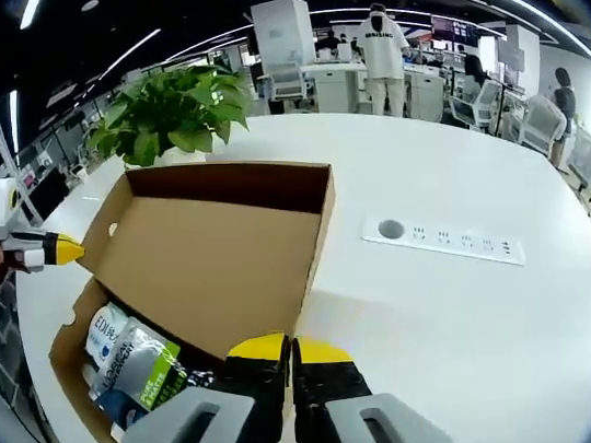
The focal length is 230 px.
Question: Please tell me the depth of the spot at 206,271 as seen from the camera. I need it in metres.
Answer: 0.186 m

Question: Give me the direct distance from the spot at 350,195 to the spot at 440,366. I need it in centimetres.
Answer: 31.5 cm

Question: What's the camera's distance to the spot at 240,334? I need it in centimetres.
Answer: 15.1 cm

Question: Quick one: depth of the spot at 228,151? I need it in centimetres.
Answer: 66.3 cm

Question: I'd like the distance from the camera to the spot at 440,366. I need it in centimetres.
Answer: 17.4 cm

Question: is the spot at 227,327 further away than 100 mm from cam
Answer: yes

